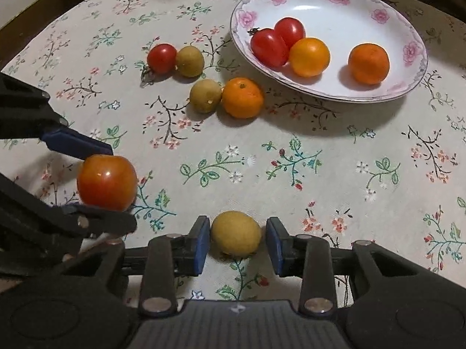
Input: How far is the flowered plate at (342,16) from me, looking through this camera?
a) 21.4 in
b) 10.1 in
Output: b) 10.1 in
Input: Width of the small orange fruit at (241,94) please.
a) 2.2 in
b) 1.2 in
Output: b) 1.2 in
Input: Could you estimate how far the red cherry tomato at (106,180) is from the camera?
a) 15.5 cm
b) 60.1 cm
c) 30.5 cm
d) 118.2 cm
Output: a) 15.5 cm
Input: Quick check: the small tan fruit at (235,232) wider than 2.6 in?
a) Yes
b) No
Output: b) No
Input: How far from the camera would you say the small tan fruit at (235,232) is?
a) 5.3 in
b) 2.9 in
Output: a) 5.3 in
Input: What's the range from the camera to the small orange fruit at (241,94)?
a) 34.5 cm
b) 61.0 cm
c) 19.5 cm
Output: c) 19.5 cm
